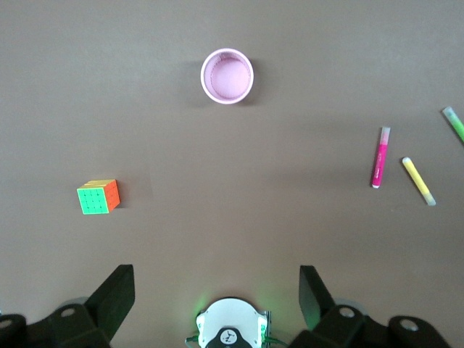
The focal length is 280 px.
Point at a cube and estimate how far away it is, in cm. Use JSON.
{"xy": [98, 195], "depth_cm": 59.0}
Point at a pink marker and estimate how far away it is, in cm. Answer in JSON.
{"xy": [386, 130], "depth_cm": 58.0}
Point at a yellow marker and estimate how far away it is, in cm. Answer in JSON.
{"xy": [408, 163], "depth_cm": 59.4}
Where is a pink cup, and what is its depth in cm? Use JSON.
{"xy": [228, 75], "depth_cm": 55.8}
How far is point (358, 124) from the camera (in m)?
0.583
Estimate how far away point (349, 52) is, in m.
0.541
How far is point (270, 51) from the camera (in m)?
0.546
